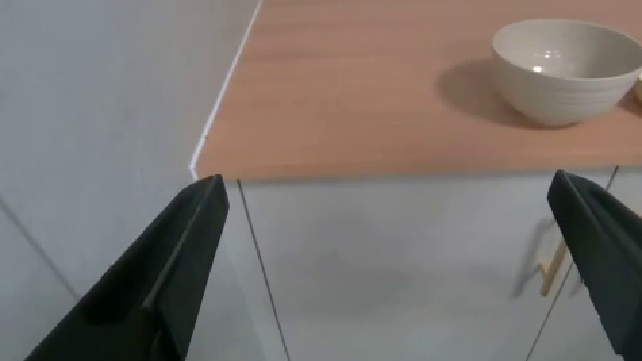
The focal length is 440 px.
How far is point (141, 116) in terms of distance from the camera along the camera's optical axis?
32.3 cm

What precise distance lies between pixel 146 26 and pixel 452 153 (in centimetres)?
26.8

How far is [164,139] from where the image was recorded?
356mm

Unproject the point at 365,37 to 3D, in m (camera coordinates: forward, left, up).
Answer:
(0.620, -0.063, 0.200)

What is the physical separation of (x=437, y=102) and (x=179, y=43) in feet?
0.851

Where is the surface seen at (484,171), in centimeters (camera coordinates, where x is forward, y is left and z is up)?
(40.1, -15.3, 0.9)

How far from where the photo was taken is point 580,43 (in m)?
0.462

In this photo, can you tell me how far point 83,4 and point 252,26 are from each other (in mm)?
411

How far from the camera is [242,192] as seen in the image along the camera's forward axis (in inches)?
17.51

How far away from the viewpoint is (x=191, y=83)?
41.1cm

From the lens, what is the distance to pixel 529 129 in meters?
0.421

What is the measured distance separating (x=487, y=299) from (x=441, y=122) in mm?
286

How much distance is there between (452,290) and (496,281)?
0.194 feet

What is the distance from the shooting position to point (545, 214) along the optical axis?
1.515 ft

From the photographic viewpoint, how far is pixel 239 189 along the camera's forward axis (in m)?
0.443

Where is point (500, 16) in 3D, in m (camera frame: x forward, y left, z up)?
(0.670, -0.278, 0.254)

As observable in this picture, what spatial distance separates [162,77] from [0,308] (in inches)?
8.28

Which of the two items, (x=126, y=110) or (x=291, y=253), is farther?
(x=291, y=253)

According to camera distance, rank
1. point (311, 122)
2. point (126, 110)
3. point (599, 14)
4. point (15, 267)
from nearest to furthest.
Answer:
point (15, 267) < point (126, 110) < point (311, 122) < point (599, 14)

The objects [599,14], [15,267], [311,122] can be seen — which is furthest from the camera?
[599,14]

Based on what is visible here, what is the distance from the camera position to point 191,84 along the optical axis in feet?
1.348

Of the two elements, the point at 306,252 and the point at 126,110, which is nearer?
the point at 126,110

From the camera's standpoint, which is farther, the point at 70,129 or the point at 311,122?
the point at 311,122
